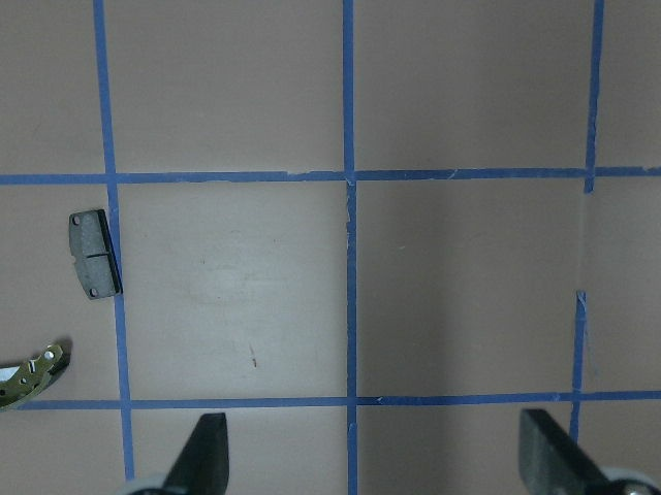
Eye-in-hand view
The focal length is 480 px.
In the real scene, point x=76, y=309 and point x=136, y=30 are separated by 0.286 metres, point to point.
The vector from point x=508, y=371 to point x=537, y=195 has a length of 0.188 metres.
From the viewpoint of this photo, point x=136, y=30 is 0.461 metres away.
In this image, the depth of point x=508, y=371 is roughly 0.508 metres.
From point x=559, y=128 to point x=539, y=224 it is 0.097 metres.
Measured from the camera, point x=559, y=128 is 0.477 metres away.
